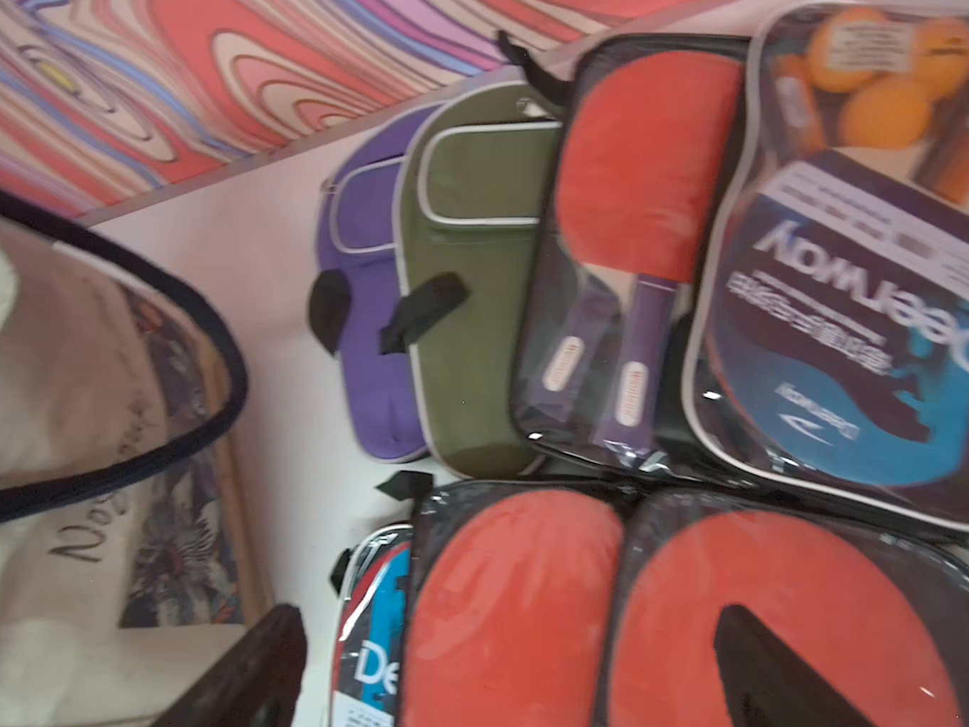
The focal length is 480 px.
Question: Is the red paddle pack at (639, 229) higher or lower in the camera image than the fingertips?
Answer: higher

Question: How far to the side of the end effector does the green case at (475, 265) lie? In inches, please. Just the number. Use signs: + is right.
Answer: -1.0

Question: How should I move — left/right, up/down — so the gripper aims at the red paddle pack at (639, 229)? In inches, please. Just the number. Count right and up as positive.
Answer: +3.1, +0.9

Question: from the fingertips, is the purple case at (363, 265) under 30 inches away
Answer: yes

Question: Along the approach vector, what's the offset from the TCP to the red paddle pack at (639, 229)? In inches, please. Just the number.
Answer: 9.4

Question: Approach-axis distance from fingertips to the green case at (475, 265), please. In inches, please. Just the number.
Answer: 10.8

